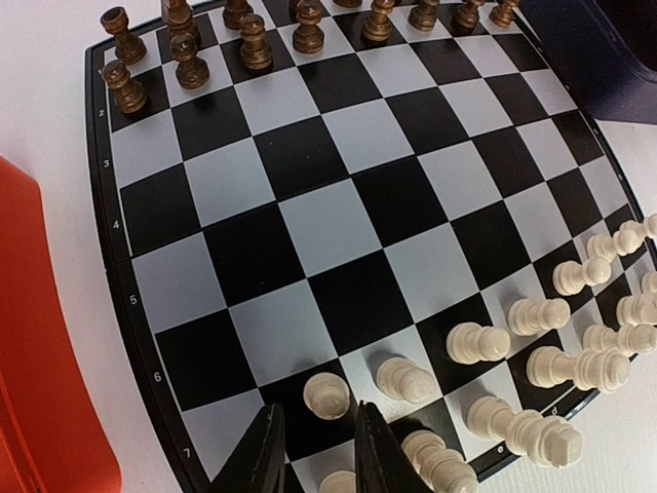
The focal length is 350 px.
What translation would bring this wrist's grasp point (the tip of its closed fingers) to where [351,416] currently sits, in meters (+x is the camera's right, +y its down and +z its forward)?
(0.012, 0.012, 0.024)

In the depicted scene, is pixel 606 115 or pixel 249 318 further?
pixel 606 115

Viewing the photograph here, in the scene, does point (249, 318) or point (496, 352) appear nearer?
point (496, 352)

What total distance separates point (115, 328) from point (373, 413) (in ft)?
0.382

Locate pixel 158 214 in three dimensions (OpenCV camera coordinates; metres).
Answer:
(-0.066, -0.011, 0.133)

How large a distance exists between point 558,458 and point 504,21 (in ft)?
0.762

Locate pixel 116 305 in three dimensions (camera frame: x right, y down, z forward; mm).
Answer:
(-82, 26, 124)

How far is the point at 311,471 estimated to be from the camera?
4.36 inches

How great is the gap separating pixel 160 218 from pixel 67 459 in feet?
0.347

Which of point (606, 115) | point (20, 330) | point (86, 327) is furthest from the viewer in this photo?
point (606, 115)

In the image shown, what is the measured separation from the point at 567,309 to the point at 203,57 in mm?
197

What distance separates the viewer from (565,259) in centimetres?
13.8

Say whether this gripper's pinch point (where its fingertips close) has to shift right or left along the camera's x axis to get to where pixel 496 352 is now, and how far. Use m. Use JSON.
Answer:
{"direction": "right", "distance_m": 0.058}

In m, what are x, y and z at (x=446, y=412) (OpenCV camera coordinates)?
(0.049, 0.066, 0.119)

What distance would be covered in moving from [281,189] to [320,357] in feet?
0.219

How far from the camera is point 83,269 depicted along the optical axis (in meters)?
0.140

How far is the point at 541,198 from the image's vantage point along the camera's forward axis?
0.475ft

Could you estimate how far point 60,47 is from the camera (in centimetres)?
17.5

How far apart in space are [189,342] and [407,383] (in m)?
0.079

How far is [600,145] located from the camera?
158 millimetres

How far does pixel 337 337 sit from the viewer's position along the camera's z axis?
125 mm

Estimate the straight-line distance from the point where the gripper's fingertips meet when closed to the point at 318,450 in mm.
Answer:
32

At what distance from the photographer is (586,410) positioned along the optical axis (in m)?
0.134

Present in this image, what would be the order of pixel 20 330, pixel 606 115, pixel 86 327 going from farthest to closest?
pixel 606 115 → pixel 86 327 → pixel 20 330

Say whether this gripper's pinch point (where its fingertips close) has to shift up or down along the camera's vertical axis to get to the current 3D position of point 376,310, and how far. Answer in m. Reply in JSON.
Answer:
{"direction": "up", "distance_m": 0.027}

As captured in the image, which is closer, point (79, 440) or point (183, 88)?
point (79, 440)

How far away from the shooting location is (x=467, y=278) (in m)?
0.133
